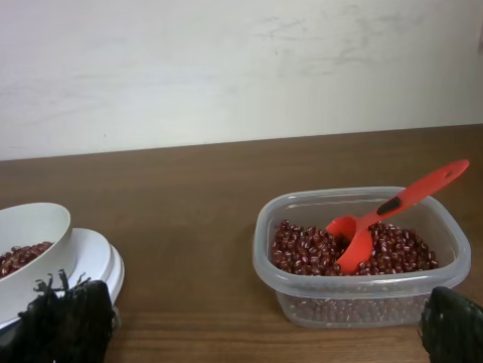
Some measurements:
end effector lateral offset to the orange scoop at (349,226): 70 mm to the right
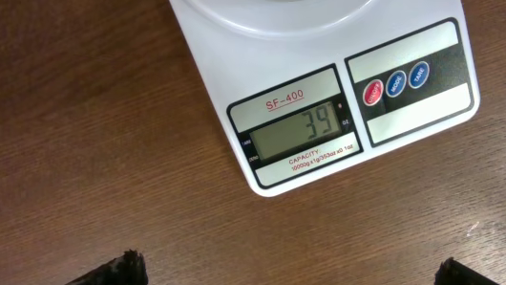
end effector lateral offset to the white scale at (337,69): 24 mm to the right
